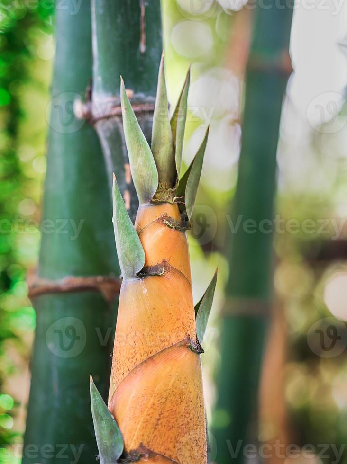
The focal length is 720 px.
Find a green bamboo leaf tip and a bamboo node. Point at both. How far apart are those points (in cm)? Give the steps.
Green bamboo leaf tip: pixel (138, 152), depth ≈ 62.4 cm
Bamboo node: pixel (75, 286), depth ≈ 83.8 cm
Gap in the image plane ≈ 15.8 cm
Depth gap = 83.8 − 62.4 = 21.4 cm
Total distance = √(gap in the image plane² + depth gap²) = √(15.8² + 21.4²) = 26.6 cm
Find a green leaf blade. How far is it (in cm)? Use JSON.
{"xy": [163, 134], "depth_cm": 63.5}
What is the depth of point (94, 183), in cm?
86.7
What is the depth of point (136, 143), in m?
0.625
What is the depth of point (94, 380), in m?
0.833
